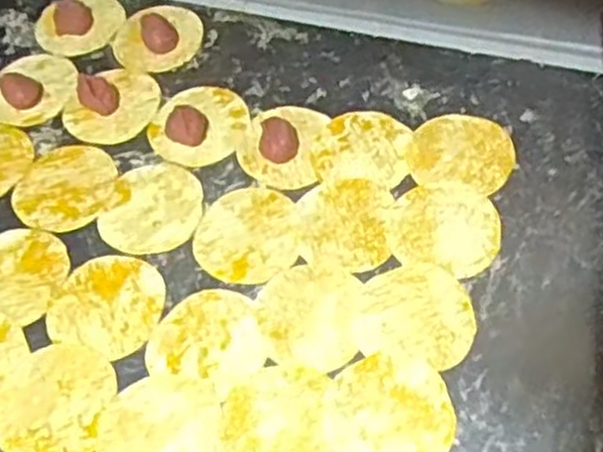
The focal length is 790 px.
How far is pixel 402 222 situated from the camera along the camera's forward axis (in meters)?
0.592

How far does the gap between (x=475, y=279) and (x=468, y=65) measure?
0.683ft

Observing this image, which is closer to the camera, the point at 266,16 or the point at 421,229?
the point at 421,229

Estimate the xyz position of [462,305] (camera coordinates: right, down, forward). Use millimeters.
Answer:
(112, 56, 546)

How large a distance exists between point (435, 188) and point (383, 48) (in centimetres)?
15.7

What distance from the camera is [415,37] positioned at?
27.35 inches

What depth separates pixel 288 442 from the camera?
0.506 m

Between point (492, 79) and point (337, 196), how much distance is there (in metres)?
0.175

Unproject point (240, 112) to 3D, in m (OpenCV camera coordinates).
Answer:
(-0.051, -0.096, 0.665)

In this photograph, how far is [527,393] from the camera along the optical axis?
510 millimetres

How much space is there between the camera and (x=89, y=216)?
621 millimetres

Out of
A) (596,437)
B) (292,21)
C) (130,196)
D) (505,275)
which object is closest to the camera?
(596,437)

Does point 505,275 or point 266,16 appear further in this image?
point 266,16

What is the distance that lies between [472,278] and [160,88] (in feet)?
1.047

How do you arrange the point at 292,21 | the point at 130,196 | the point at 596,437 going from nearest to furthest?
the point at 596,437, the point at 130,196, the point at 292,21

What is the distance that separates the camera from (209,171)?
0.636m

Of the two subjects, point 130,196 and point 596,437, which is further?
point 130,196

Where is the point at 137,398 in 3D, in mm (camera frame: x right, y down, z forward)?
(-110, 116, 532)

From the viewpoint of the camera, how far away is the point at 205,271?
23.05 inches

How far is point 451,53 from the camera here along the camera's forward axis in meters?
0.677

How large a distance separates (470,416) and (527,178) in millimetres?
198

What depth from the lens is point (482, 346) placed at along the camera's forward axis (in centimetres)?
53.0

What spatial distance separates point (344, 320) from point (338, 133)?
6.69 inches
